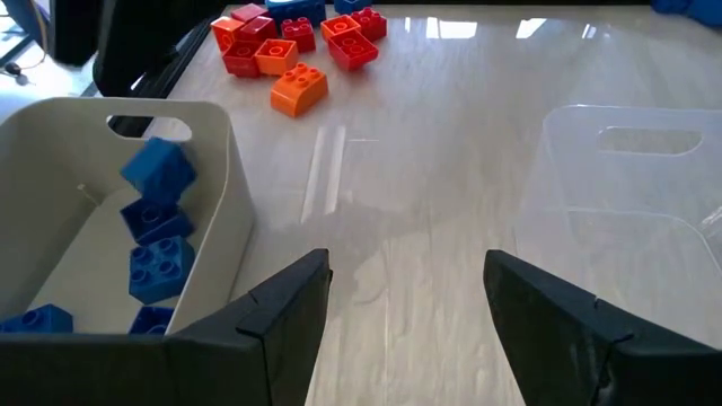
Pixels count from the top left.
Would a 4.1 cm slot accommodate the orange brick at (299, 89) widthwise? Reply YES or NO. NO.
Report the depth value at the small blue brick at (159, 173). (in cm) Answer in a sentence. The estimated depth of the small blue brick at (159, 173) from the camera is 22.2 cm.
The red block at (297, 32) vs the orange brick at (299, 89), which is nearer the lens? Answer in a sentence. The nearer to the camera, of the red block at (297, 32) and the orange brick at (299, 89), is the orange brick.
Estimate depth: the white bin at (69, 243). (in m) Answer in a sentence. In this image, the depth of the white bin at (69, 243) is roughly 0.252 m.
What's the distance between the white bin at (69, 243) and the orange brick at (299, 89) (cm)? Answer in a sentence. From the white bin at (69, 243) to the orange brick at (299, 89) it is 20.8 cm.
